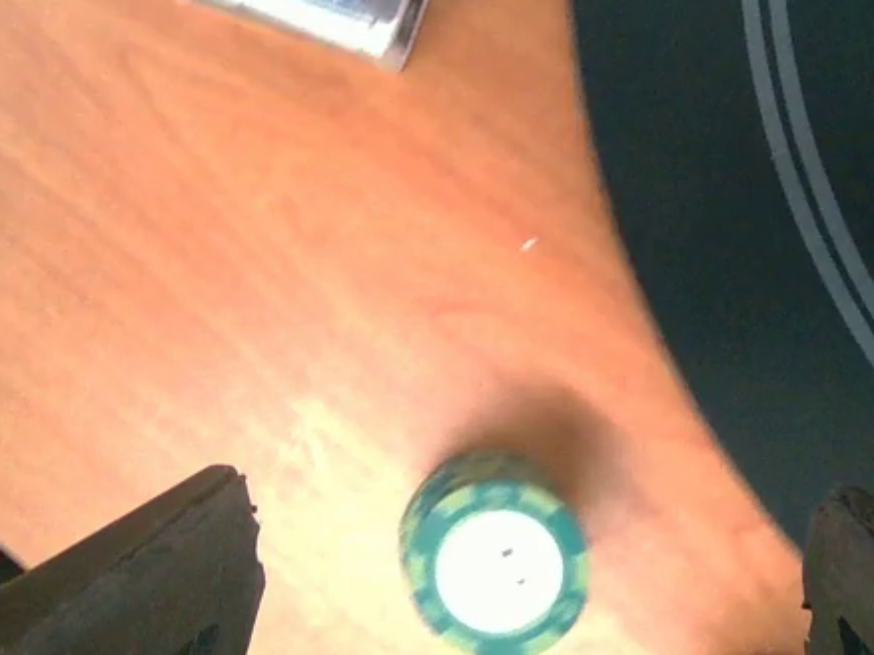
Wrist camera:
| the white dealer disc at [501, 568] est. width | 2.8 cm |
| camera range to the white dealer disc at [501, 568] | 16.8 cm |
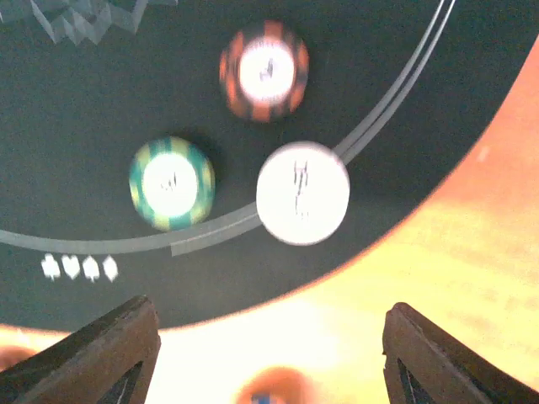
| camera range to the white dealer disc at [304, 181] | 16.8 cm |
